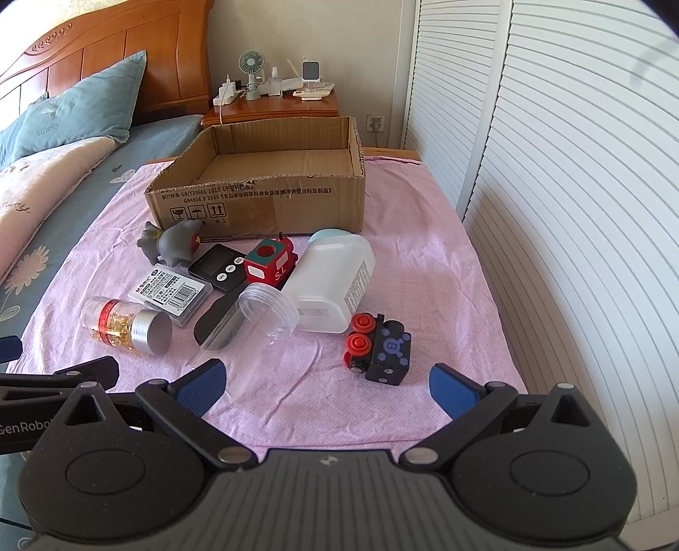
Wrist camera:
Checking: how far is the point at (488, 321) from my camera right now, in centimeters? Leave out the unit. 28.2
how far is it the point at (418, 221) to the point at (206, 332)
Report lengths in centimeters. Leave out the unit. 29.0
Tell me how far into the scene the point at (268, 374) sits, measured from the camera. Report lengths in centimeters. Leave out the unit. 24.8
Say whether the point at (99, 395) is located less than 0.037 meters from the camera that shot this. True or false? false
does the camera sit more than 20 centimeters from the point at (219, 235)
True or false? true
